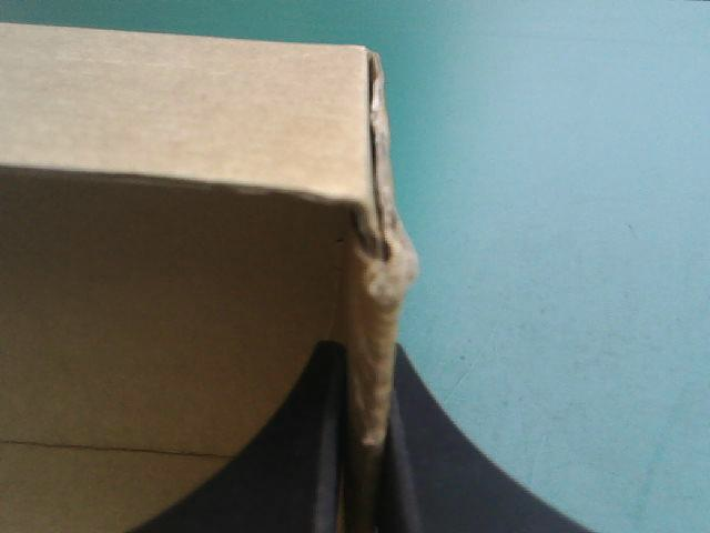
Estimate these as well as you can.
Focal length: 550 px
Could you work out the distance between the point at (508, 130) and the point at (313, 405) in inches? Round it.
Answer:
11 in
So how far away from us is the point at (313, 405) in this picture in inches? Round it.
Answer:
4 in
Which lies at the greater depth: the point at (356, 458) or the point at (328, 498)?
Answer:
the point at (356, 458)
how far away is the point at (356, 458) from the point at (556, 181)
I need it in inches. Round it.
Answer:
10 in
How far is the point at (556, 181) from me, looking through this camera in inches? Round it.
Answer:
12 in
